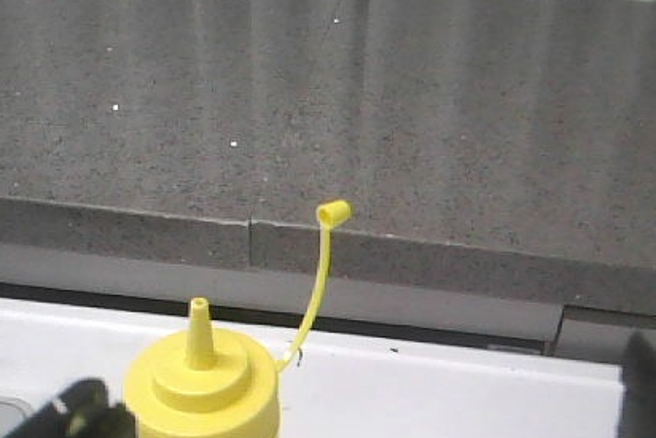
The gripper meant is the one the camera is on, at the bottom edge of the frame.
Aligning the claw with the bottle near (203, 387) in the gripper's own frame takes 6.0 centimeters left and 9.1 centimeters down.
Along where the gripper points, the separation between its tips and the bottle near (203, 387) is 15.1 centimeters.
